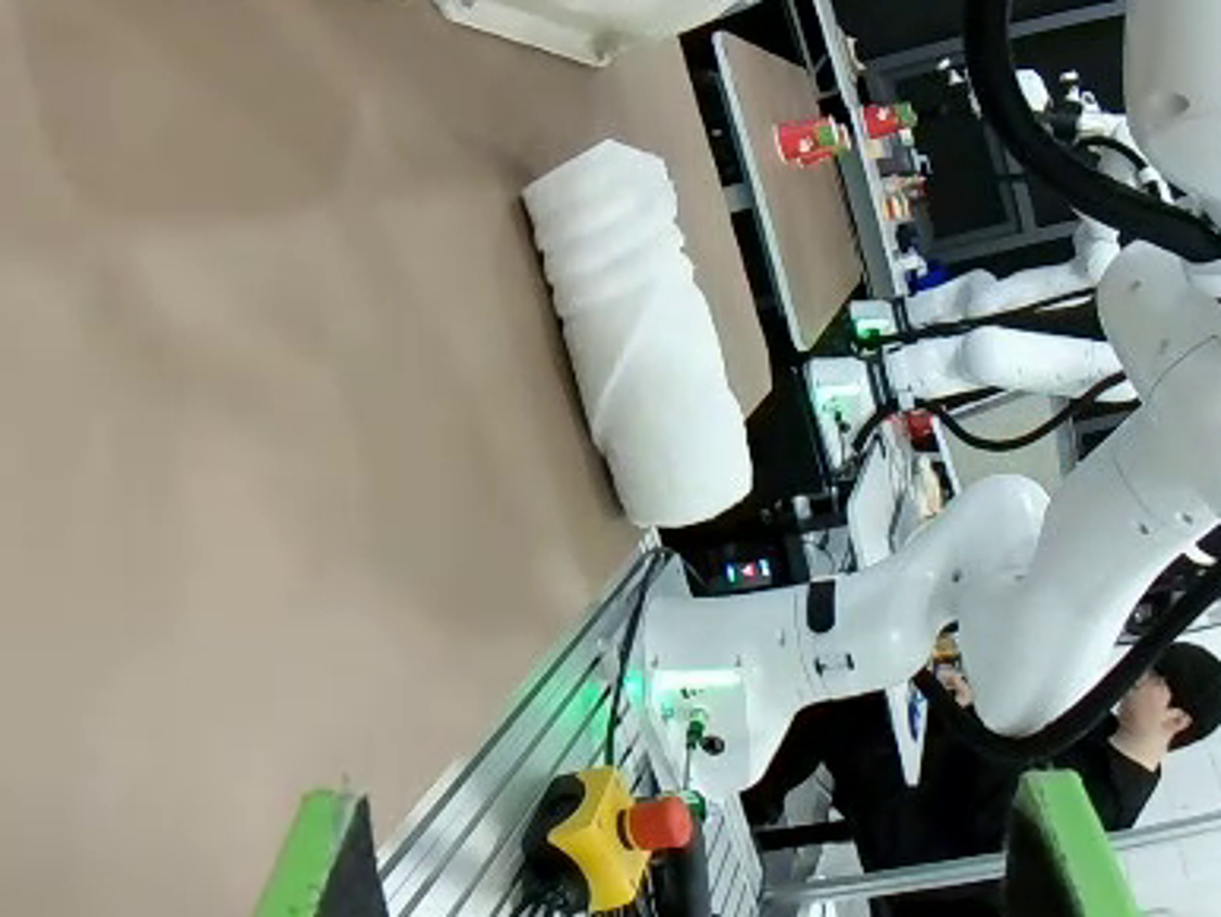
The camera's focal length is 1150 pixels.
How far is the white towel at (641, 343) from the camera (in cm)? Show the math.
Physical span ≈ 20.7 cm
Endpoints: (582, 154), (697, 519)
Span in the image = sqrt((697 - 582)^2 + (519 - 154)^2) = 383 px
Depth = focal length * physical span / span in the image = 1150 * 20.7 / 383 = 62.2 cm
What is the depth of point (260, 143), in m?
0.393
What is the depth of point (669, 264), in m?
0.617
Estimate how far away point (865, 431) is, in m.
2.220
